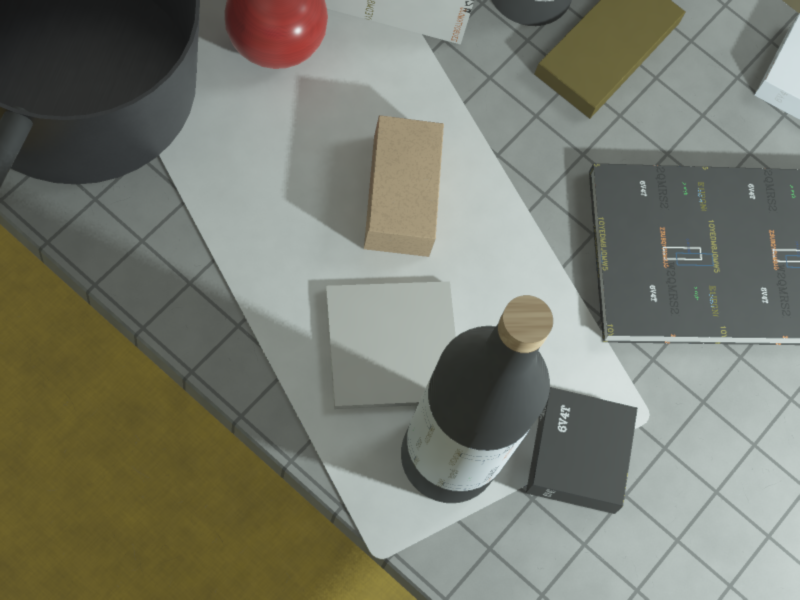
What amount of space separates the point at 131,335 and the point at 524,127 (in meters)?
0.372

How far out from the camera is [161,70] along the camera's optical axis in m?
1.245

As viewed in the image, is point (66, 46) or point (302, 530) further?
point (302, 530)

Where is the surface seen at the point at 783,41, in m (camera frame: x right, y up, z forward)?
(0.336, 0.226, 1.322)

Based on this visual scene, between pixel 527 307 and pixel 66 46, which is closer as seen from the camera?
pixel 527 307

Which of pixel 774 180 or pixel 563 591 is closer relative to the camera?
pixel 563 591

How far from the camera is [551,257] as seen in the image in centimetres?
123.1

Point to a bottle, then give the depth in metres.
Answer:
(479, 404), 0.956 metres

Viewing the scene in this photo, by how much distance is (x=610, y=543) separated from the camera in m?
1.153

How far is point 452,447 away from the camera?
102.0 centimetres

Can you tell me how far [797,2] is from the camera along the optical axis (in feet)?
5.523

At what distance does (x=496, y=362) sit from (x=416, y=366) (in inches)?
10.15

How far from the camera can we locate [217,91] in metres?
1.249

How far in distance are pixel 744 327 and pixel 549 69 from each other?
10.66 inches

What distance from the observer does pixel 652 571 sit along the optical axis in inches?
45.23

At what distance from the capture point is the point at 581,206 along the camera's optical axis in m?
1.254

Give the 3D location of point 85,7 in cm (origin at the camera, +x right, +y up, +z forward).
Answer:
(-26.2, 24.4, 125.7)

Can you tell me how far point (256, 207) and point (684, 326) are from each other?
35.6cm
